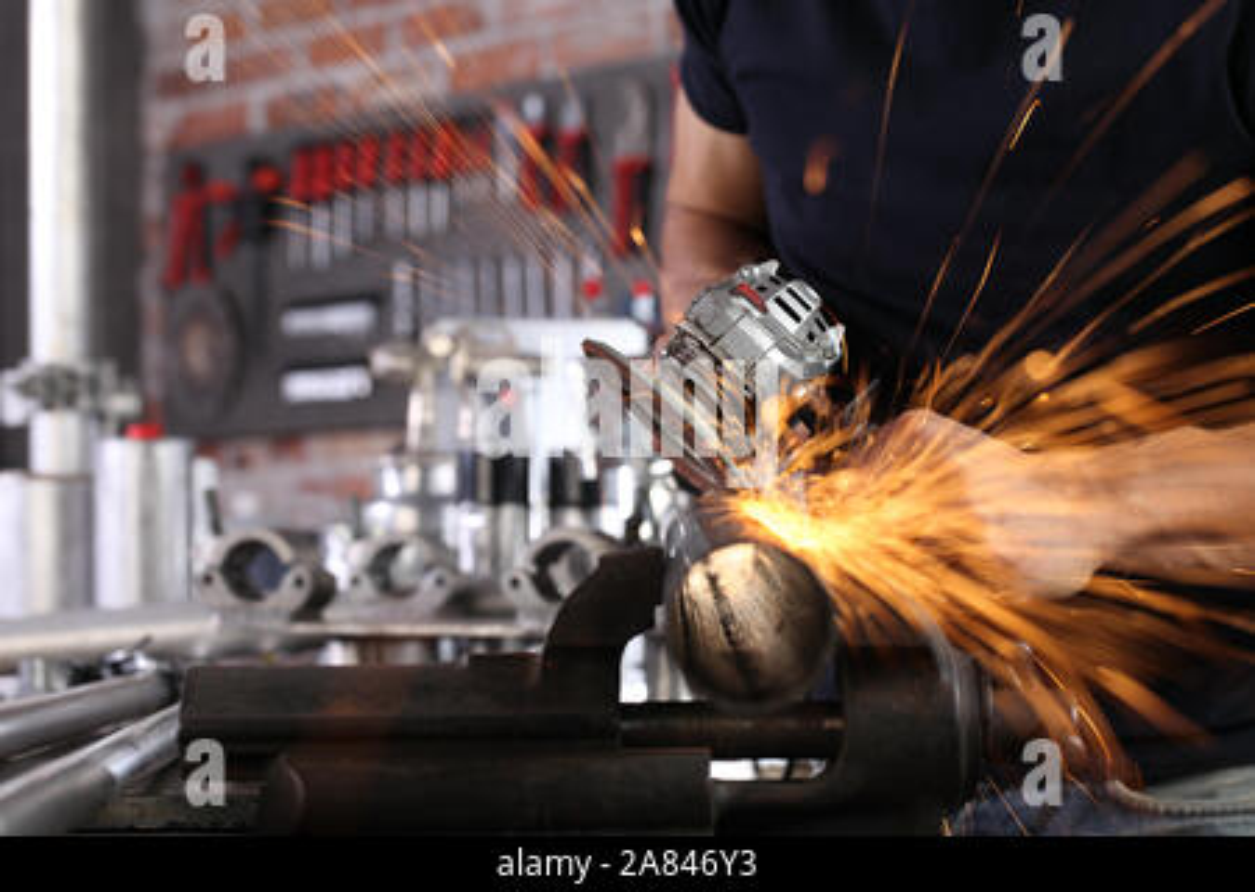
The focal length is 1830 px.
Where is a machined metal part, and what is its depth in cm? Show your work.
Position in the image: (589, 734)
Edges: (182, 734), (980, 740)
Apparent size = √((980 - 182)² + (740 - 734)²) = 798 px
Real size ≈ 32.1 cm
Depth = focal length × real size / apparent size = 1830 × 32.1 / 798 = 73.6 cm
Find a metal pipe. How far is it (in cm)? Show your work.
Position in the image: (143, 522)
Edges: (138, 606), (146, 441)
Apparent size = √((146 - 138)² + (606 - 441)²) = 165 px
Real size ≈ 11.4 cm
Depth = focal length × real size / apparent size = 1830 × 11.4 / 165 = 126.4 cm
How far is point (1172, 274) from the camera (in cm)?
97.5
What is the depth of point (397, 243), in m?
2.064
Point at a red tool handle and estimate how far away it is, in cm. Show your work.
Position in the image: (185, 229)
Edges: (174, 288), (196, 165)
Apparent size = √((196 - 174)² + (288 - 165)²) = 125 px
Real size ≈ 15.0 cm
Depth = focal length × real size / apparent size = 1830 × 15.0 / 125 = 219.6 cm
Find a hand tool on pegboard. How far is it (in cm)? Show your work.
Position in the image: (631, 171)
Edges: (626, 255), (637, 85)
Apparent size = √((637 - 626)² + (255 - 85)²) = 170 px
Real size ≈ 17.4 cm
Depth = focal length × real size / apparent size = 1830 × 17.4 / 170 = 187.3 cm
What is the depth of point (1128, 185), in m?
0.977
